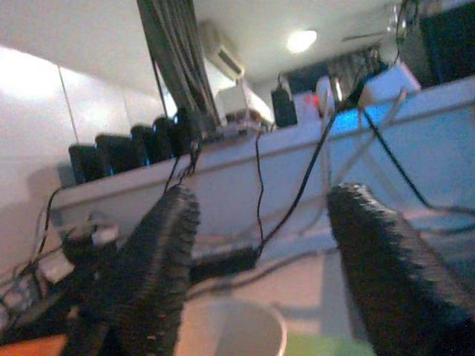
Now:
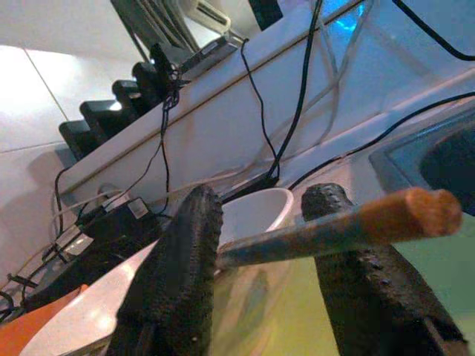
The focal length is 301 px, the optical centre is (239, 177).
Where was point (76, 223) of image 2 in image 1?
[61, 247]
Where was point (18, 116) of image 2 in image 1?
[34, 126]
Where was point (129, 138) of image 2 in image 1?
[135, 180]
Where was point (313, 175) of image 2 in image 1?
[291, 264]
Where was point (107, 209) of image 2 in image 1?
[94, 240]
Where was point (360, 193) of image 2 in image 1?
[328, 300]
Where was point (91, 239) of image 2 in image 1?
[72, 267]
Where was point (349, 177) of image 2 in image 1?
[322, 278]
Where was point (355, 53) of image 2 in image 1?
[349, 170]
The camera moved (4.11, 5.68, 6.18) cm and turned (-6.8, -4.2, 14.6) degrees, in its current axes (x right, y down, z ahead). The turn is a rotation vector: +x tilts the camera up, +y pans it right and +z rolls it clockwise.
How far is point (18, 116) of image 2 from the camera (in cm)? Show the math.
Match in image 1: (34, 126)
Lens distortion: small
Corrected for the turn = (34, 126) rotated by (6.8, 4.2, -14.6) degrees = (51, 142)
Disparity in x = 51 - 18 = 33 px
Pixels from centre = 51 - 239 = -188 px
Depth = (focal length × move right - pixels from centre × move ahead) / disparity = (301 × 4.11 - (-188) × 6.18) / 33 = (1237.11 - (-1161.84)) / 33 = 2398.95 / 33 = 72.7 cm
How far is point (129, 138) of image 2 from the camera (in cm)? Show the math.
Match in image 1: (135, 180)
Lens distortion: small
Corrected for the turn = (135, 180) rotated by (6.8, 4.2, -14.6) degrees = (158, 168)
Disparity in y = 168 - 138 = 30 px
Pixels from centre = 168 - 177 = -9 px
Depth = (focal length × move down - pixels from centre × move ahead) / disparity = (301 × 5.68 - (-9) × 6.18) / 30 = (1709.68 - (-55.62)) / 30 = 1765.3 / 30 = 58.8 cm
